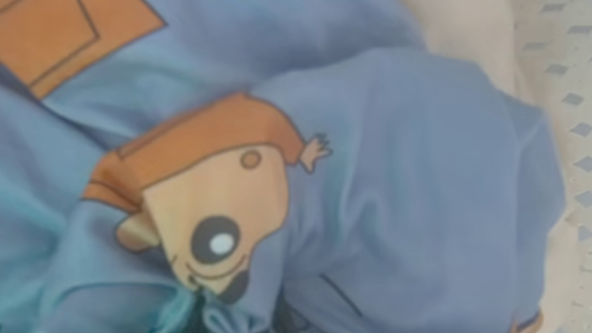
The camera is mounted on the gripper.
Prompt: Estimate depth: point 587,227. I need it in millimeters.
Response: around 151mm

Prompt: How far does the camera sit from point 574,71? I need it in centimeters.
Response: around 13.5cm

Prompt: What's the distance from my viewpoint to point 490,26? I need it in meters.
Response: around 0.110m

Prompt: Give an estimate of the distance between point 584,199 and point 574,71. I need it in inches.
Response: around 1.6in

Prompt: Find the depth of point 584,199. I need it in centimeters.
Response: around 15.0cm

